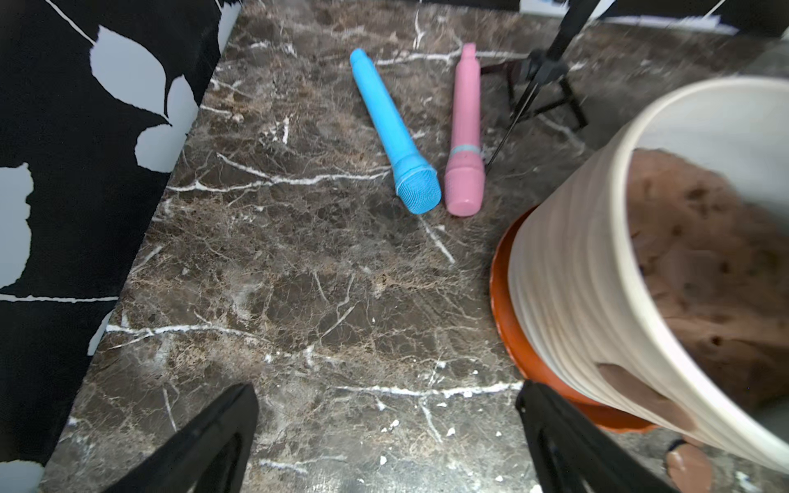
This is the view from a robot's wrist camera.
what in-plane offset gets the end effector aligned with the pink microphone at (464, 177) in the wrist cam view 8.3 cm to the right and 0.9 cm up
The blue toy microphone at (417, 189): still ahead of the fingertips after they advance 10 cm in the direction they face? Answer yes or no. yes
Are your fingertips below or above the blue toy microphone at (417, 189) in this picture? below
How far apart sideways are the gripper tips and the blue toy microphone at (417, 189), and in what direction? 3.3 cm to the right
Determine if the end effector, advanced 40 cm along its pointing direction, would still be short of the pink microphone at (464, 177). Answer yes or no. no
